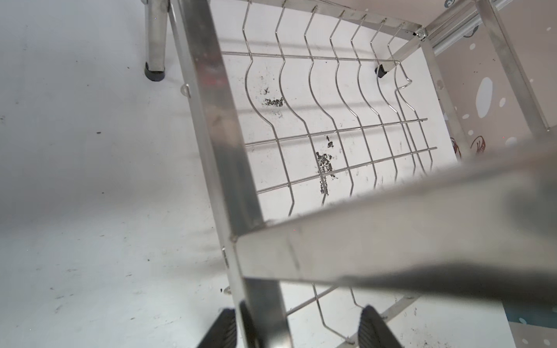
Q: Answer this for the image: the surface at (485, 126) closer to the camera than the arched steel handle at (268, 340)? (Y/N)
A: N.
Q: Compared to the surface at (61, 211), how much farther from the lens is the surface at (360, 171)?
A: Just about 129 millimetres.
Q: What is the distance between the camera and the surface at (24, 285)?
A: Maybe 176 millimetres.
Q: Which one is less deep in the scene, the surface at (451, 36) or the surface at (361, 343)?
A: The surface at (361, 343), it seems.
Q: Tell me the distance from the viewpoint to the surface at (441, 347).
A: Approximately 307 millimetres.
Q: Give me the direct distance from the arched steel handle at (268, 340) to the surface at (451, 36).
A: Approximately 604 millimetres.
